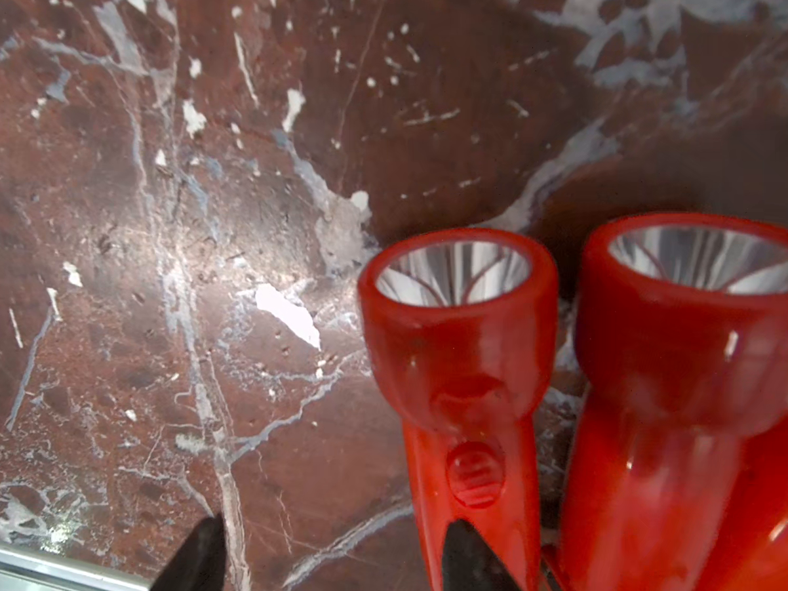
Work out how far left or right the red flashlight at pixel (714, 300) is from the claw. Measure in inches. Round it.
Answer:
right by 3
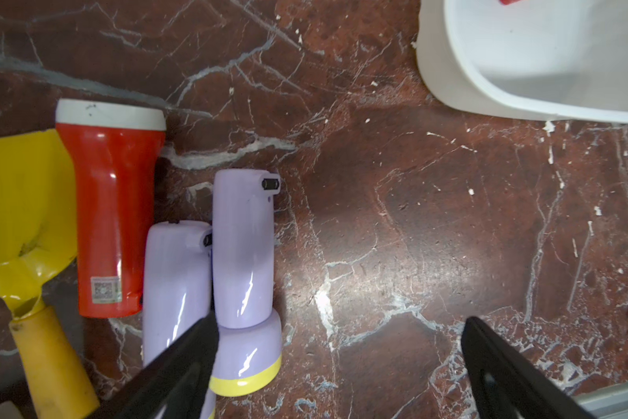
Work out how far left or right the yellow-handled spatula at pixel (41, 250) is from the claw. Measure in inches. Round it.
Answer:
left by 7
